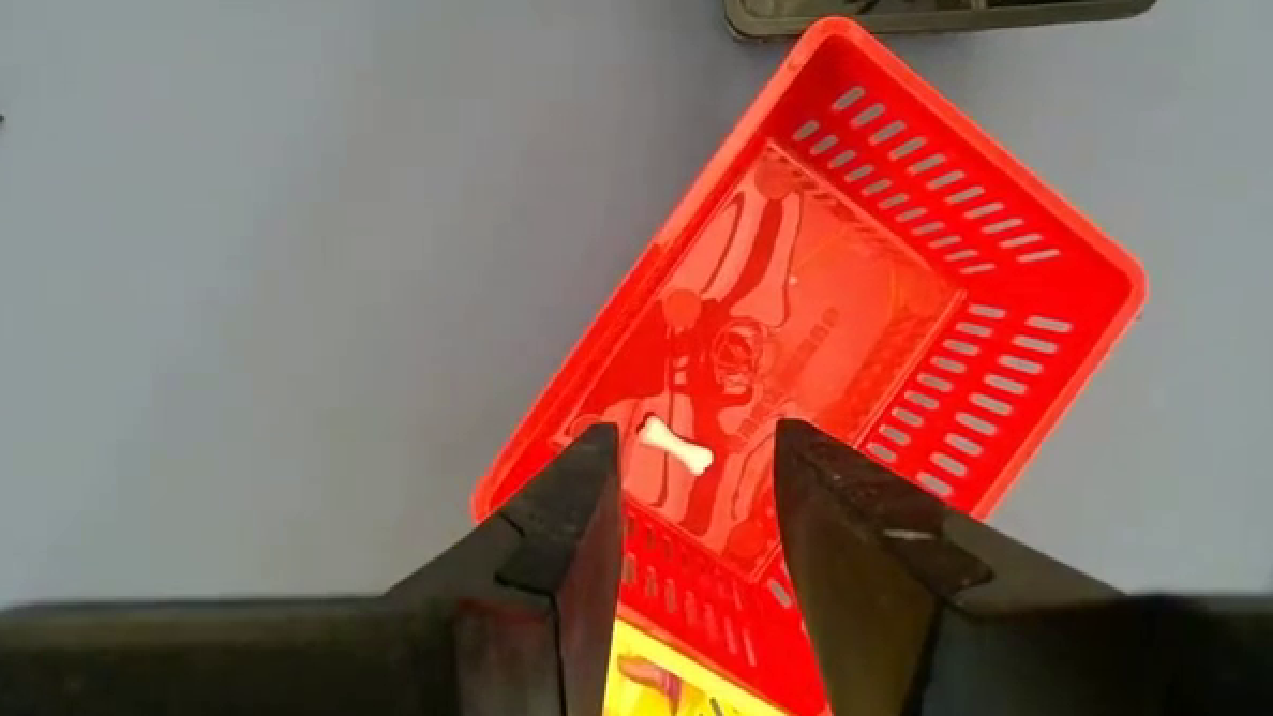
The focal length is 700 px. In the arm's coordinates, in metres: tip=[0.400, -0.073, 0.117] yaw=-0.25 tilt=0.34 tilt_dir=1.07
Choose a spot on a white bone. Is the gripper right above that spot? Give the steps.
White bone: pixel (680, 453)
Going straight down, the gripper lands at: (628, 394)
Gap right in the image ≈ 0.016 m
Gap up in the image ≈ -0.019 m
Image right, in the arm's axes = (cos(yaw), sin(yaw)) = (cos(-0.25), sin(-0.25)) = (0.969, -0.247)
Image up, in the arm's axes = (-sin(yaw), cos(yaw)) = (0.247, 0.969)
Move = gap right × image right + gap up × image up = 0.016 × (0.969, -0.247) + (-0.019) × (0.247, 0.969) = (0.011, -0.022) m
Target = tip + move = (0.400, -0.073) + (0.011, -0.022) = (0.411, -0.095) m
Length of the move = √(0.011² + (-0.022)²) = 0.025 m
Lined up (within 0.02 m)? 0.025 ≥ 0.02, so no
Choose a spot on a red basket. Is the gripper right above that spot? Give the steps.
Red basket: pixel (845, 303)
Going straight down, the gripper lands at: (628, 394)
Gap right in the image ≈ 0.072 m
Gap up in the image ≈ 0.030 m
Image right, in the arm's axes = (cos(yaw), sin(yaw)) = (cos(-0.25), sin(-0.25)) = (0.969, -0.247)
Image up, in the arm's axes = (-sin(yaw), cos(yaw)) = (0.247, 0.969)
Move = gap right × image right + gap up × image up = 0.072 × (0.969, -0.247) + 0.030 × (0.247, 0.969) = (0.077, 0.011) m
Target = tip + move = (0.400, -0.073) + (0.077, 0.011) = (0.477, -0.062) m
Length of the move = √(0.077² + 0.011²) = 0.078 m
Lined up (within 0.02 m)? 0.078 ≥ 0.02, so no
